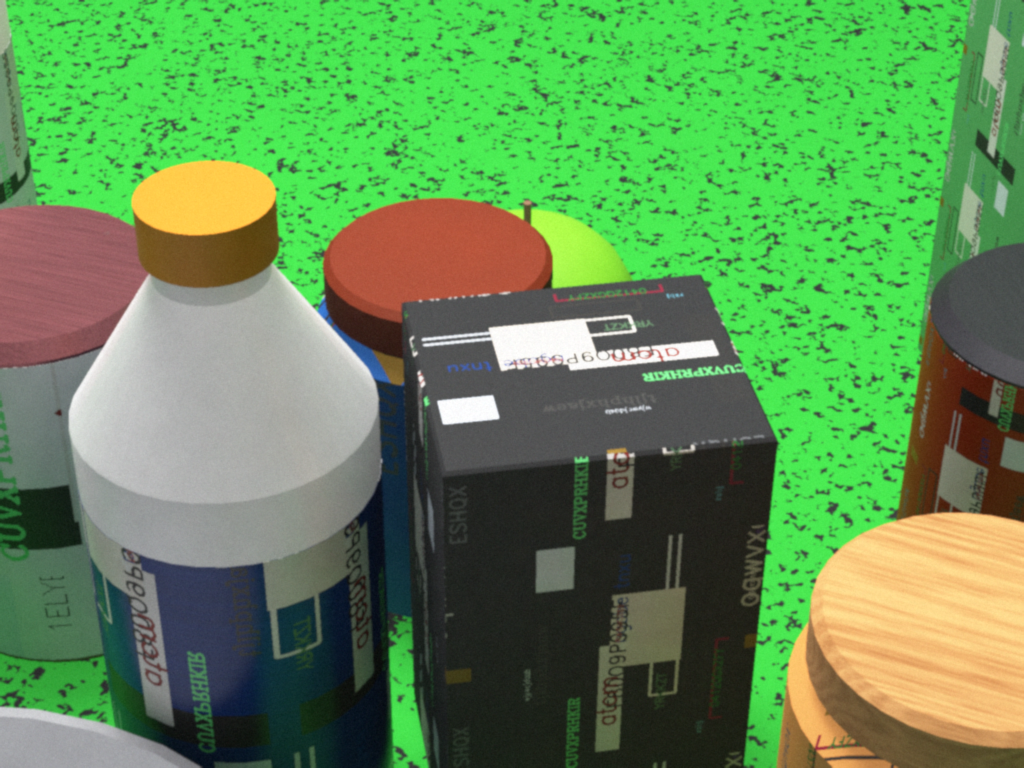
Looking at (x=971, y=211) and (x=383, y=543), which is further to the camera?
(x=971, y=211)

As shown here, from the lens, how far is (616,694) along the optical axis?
1.566 feet

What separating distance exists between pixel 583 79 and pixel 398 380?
1.157 ft

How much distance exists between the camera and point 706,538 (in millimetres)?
453

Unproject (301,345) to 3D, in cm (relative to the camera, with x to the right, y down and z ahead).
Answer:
(-4.6, -0.8, 43.8)

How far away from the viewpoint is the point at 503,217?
557 mm

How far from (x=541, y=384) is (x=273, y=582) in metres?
0.074

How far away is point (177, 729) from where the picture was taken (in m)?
0.473

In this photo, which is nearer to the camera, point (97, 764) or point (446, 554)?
point (446, 554)

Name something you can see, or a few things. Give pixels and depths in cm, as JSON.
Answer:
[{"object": "box", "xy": [583, 527], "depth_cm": 44.5}]

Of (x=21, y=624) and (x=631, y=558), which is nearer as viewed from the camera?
(x=631, y=558)

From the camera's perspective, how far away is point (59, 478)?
1.727 feet

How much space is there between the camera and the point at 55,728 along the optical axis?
474 mm

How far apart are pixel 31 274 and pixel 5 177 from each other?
0.109 meters

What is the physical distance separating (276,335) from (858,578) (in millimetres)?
135

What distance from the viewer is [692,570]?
18.04 inches

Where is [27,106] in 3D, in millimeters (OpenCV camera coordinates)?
(-199, -114, 830)

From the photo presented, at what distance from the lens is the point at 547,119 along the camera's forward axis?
2.702 feet
